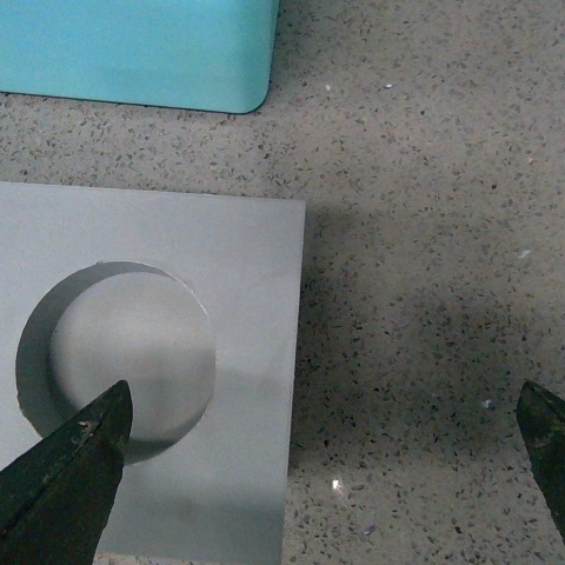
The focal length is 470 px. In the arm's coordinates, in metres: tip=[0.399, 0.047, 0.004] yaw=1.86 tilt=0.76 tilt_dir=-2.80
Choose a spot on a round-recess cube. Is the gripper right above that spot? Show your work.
Round-recess cube: at (159, 341)
Spot straight below the gripper: (306, 395)
Error right in the image ≈ -0.040 m
Error up in the image ≈ 0.013 m
Image right, in the arm's axes = (cos(yaw), sin(yaw)) = (cos(1.86), sin(1.86)) = (-0.285, 0.958)
Image up, in the arm's axes = (-sin(yaw), cos(yaw)) = (-0.958, -0.285)
Move = error right × image right + error up × image up = -0.040 × (-0.285, 0.958) + 0.013 × (-0.958, -0.285) = (-0.001, -0.042) m
Goal = tip + move = (0.399, 0.047) + (-0.001, -0.042) = (0.398, 0.005) m
Length of the move = √((-0.001)² + (-0.042)²) = 0.042 m
Lined up (within 0.02 m)? 0.042 ≥ 0.02, so no
